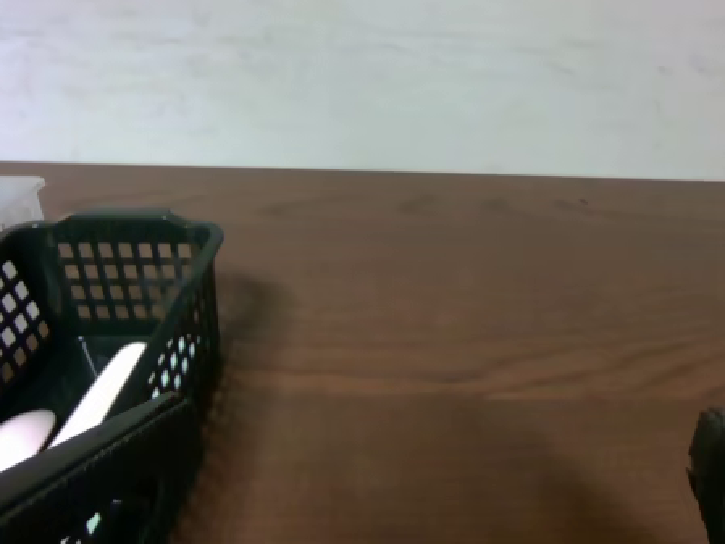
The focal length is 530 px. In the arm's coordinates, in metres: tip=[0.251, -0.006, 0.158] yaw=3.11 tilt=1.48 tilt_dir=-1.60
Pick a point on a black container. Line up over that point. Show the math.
Black container: at (84, 284)
Where the gripper would land: below the picture
Gap right in the picture ≈ -0.233 m
Gap up in the picture ≈ 0.216 m
Picture right, in the arm's axes = (cos(yaw), sin(yaw)) = (cos(3.11), sin(3.11)) = (-1.000, 0.032)
Picture up, in the arm's axes = (-sin(yaw), cos(yaw)) = (-0.032, -1.000)
Move = gap right * picture right + gap up * picture up = -0.233 * (-1.000, 0.032) + 0.216 * (-0.032, -1.000) = (0.226, -0.223) m
Target = tip + move = (0.251, -0.006) + (0.226, -0.223) = (0.477, -0.229) m
Length of the move = sqrt(0.226^2 + (-0.223)^2) = 0.317 m
Already lined up (within 0.02 m)? 0.317 >= 0.02, so no
